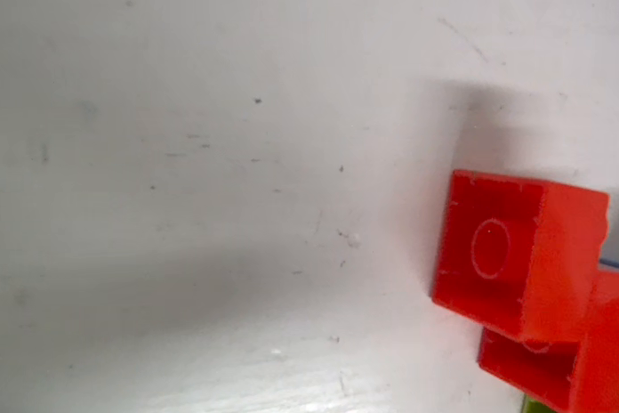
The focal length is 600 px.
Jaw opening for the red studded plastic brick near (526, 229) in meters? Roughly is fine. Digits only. 0.04
